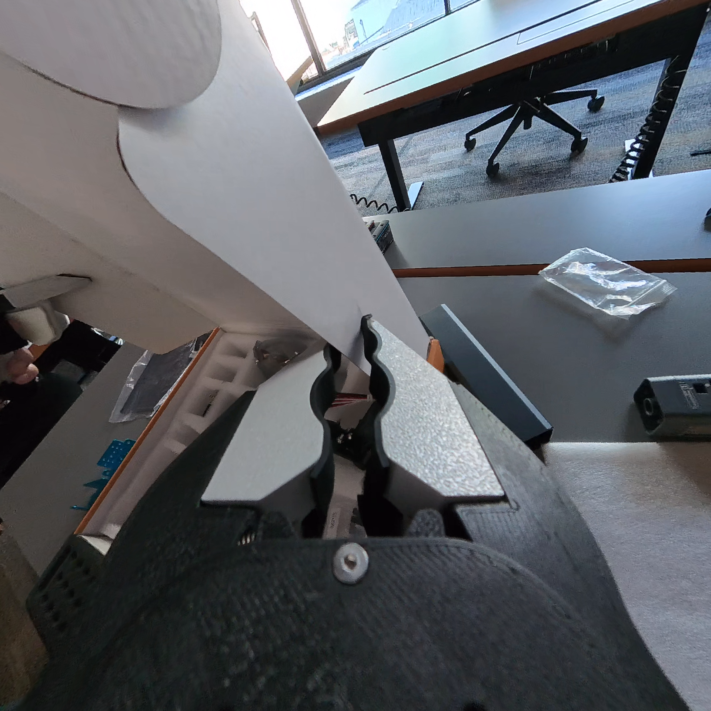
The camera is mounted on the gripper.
Point [118, 303] sits 33.1 cm from the camera.
Point [152, 80] sits 6.9 cm from the camera.
Point [436, 174] sits 189.2 cm from the camera.
Point [20, 307] sits 28.4 cm from the camera.
Point [51, 558] sits 43.3 cm from the camera.
Point [286, 18] sits 273.0 cm from the camera.
From the lens, point [575, 38] is about 75.8 cm away.
The distance from point [286, 18] to point [118, 303] is 388.0 cm.
